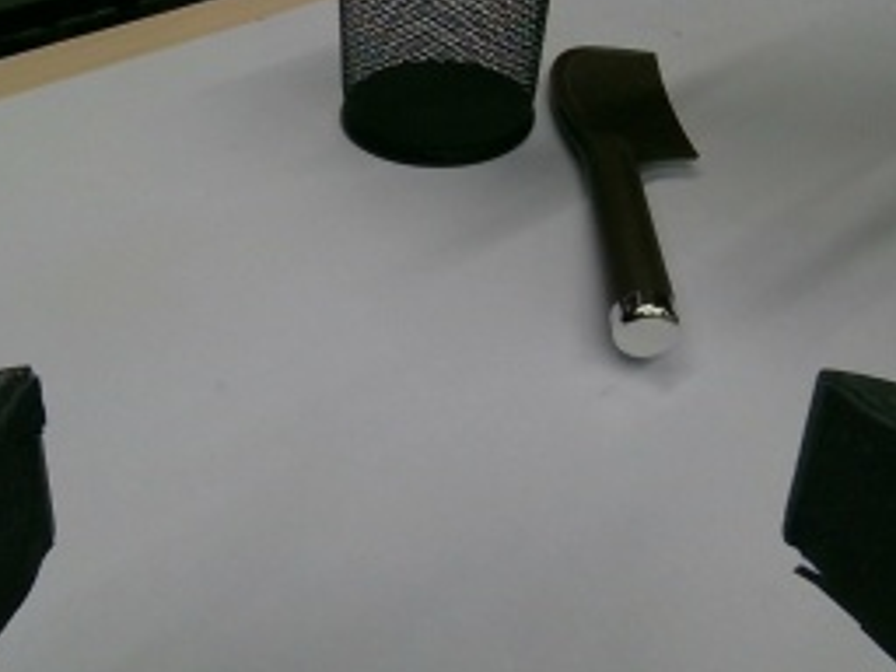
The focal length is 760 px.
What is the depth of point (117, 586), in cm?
18.1
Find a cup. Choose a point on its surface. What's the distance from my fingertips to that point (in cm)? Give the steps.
Where the fingertips would meet: at (432, 406), depth ≈ 11.2 cm
Cup: at (442, 29), depth ≈ 27.0 cm
Forward = object depth − fingertip depth = 27.0 − 11.2 = 15.8 cm
Right of the fingertips ≈ 1.8 cm
Down from the fingertips ≈ -13.1 cm
Distance = √(forward² + right² + down²) = √(15.8² + 1.8² + (-13.1)²) = 20.6 cm
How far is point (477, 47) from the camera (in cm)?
27.5
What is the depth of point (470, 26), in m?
0.27
